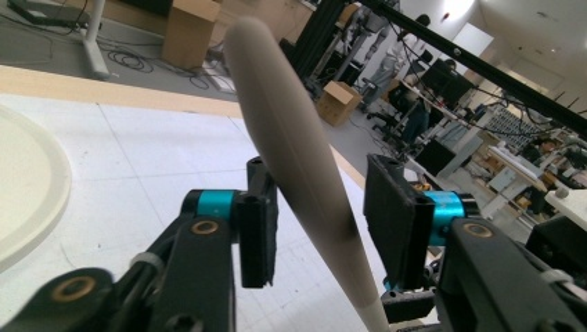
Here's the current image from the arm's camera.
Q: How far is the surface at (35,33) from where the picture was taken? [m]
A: 1.58 metres
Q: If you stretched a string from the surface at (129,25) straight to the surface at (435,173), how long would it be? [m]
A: 3.24 metres
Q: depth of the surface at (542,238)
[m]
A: 0.17 metres
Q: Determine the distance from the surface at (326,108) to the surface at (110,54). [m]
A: 1.90 metres
